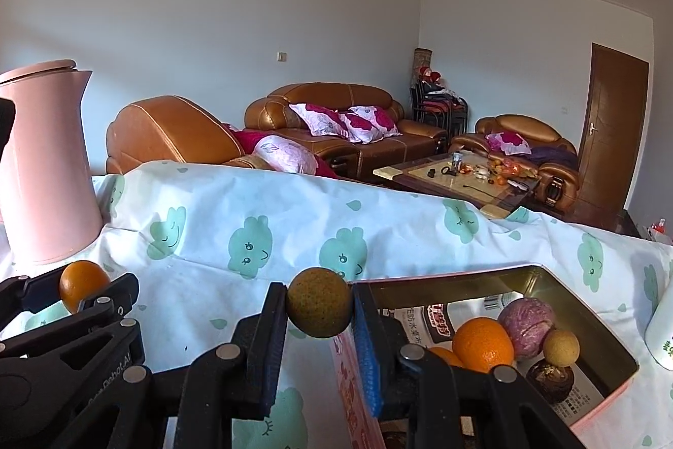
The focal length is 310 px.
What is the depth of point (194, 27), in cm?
199.5
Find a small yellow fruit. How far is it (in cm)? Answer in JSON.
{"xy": [562, 348], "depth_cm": 14.3}
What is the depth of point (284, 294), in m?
0.110
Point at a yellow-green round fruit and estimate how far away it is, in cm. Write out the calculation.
Location: (319, 301)
Opposite edges: (320, 267), (320, 338)
Size in pixels = 338 - 267 = 71 px
True size ≈ 2.7 cm
Distance from the camera = focal length · true size / size in pixels = 310 · 2.7 / 71 = 11.8 cm
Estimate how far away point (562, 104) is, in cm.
291.3
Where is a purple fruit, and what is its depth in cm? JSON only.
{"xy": [527, 327], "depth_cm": 16.8}
